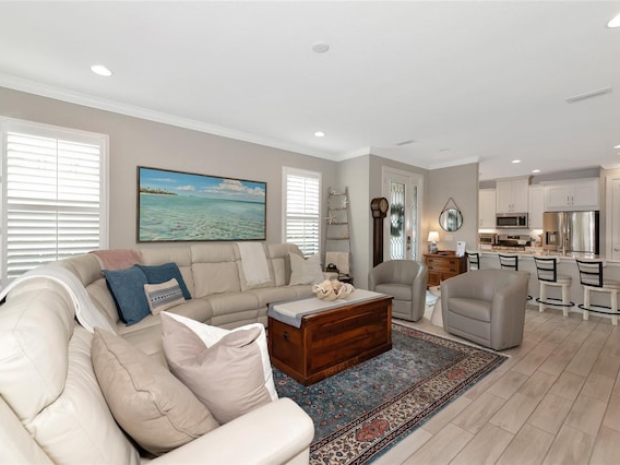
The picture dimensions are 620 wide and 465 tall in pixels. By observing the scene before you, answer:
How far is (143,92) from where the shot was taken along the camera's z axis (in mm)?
3079

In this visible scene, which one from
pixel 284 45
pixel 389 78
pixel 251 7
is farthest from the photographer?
pixel 389 78

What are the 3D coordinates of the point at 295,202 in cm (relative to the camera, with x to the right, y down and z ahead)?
(-25, -51, 506)

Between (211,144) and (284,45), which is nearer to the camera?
(284,45)

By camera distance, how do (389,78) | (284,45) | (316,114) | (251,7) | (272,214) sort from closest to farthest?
(251,7) → (284,45) → (389,78) → (316,114) → (272,214)

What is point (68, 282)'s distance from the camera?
1566 millimetres

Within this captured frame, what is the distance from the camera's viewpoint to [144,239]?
11.8 feet

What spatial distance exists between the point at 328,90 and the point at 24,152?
302 cm

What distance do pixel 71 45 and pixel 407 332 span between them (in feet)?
14.0

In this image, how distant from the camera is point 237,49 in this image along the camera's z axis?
231cm

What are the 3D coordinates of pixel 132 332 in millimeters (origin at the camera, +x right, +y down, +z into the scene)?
(-1390, 783, 2335)

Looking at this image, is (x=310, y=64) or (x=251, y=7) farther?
(x=310, y=64)

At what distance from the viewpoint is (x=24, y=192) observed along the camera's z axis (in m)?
2.89

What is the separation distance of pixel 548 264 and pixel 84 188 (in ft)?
20.3

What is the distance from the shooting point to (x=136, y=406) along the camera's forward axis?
0.87m

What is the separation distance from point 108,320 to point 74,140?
7.14 feet

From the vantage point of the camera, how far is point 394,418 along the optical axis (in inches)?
80.1

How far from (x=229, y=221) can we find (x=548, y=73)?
3834 millimetres

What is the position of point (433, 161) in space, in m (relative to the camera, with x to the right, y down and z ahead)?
(2.52, -1.45, 6.08)

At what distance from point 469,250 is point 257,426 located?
5814 millimetres

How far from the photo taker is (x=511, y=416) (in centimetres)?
206

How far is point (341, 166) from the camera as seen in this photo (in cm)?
565
